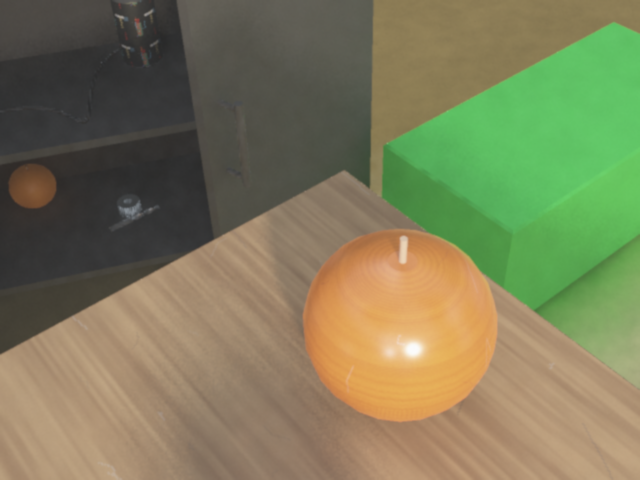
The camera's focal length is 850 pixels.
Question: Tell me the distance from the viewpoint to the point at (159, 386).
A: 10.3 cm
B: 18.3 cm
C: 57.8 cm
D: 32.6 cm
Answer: D

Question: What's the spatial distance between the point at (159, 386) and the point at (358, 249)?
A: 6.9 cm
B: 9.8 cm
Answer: B

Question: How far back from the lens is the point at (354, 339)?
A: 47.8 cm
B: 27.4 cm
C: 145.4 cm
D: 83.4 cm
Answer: B

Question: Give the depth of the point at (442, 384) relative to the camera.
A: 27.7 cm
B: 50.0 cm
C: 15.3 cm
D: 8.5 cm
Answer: A

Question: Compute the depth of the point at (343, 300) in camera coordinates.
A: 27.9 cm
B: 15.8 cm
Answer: A

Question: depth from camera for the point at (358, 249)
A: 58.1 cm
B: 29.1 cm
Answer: B

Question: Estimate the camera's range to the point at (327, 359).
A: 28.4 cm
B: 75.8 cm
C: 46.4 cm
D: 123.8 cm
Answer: A

